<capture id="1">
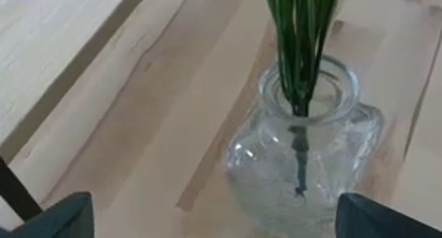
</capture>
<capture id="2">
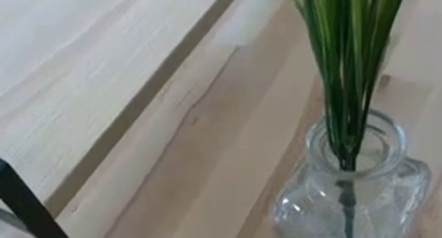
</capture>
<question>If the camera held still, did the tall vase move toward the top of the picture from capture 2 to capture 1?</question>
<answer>Yes.</answer>
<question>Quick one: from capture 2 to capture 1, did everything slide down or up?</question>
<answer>Up.</answer>
